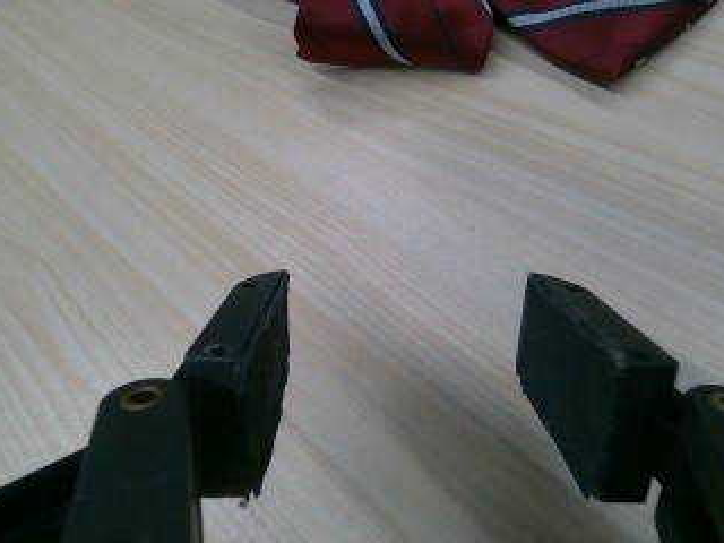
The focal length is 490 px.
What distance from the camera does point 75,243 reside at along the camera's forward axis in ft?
0.583

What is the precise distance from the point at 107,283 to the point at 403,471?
0.382ft

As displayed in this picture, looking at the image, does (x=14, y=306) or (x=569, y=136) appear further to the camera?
(x=14, y=306)

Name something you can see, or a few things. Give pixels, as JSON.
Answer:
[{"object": "red striped bow tie", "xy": [489, 28]}]

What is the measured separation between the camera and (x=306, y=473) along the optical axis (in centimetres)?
12.6

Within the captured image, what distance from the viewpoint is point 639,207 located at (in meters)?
0.136

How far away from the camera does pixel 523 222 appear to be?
14.2cm

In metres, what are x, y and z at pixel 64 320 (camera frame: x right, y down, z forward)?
(-0.100, 0.016, 0.164)

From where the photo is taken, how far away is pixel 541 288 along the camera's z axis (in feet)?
0.292

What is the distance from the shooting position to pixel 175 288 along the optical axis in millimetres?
159

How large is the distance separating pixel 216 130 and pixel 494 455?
14.8cm

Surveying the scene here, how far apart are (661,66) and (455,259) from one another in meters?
0.091

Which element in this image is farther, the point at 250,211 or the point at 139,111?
the point at 139,111

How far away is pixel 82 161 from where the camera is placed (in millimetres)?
195

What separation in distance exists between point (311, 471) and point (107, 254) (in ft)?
0.349

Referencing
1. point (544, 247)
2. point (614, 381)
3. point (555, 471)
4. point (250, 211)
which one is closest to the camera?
point (614, 381)

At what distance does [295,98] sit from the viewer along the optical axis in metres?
0.184

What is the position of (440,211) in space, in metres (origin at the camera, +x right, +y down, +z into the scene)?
(0.024, -0.018, 0.150)
